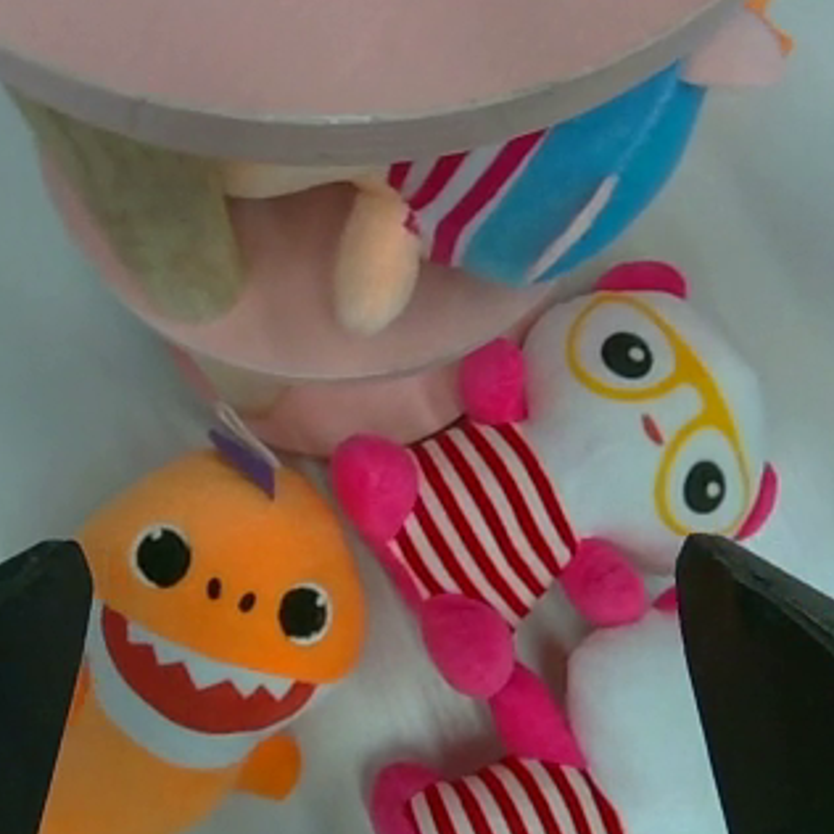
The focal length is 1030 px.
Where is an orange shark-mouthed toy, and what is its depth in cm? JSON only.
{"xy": [228, 576], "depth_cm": 38.1}
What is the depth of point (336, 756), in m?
0.465
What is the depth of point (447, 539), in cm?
42.2
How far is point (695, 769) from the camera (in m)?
0.392
